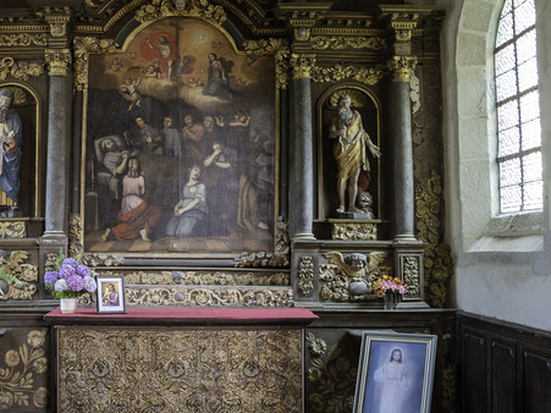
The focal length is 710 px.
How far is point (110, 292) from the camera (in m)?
6.785
